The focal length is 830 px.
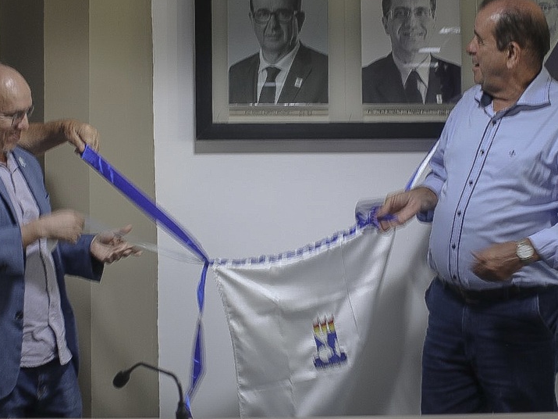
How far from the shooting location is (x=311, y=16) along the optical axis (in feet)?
9.83

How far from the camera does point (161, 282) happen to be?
3047mm

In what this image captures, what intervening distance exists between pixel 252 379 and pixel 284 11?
1304 millimetres

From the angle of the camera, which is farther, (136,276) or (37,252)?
(136,276)

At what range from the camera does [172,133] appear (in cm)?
303

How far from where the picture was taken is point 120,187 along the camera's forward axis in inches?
101

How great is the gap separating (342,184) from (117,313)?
0.93 meters

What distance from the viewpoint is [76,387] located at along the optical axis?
243cm

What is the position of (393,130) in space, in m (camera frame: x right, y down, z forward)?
(0.42, -0.28, 2.97)

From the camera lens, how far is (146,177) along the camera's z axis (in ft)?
9.88

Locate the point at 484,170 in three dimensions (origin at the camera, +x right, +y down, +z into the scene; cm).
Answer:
(62, -12, 248)

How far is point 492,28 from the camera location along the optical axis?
253 centimetres

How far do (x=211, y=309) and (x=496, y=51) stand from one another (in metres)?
1.34

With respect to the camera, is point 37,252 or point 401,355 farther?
point 401,355

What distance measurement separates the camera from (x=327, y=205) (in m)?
3.02

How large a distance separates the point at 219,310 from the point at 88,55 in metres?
1.01

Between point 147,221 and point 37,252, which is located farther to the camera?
point 147,221

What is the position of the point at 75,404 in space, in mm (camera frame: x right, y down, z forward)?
(-578, 554, 2404)

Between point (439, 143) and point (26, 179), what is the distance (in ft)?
4.29

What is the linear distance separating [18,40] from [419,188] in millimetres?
1495

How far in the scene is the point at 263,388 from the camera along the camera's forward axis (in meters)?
2.68
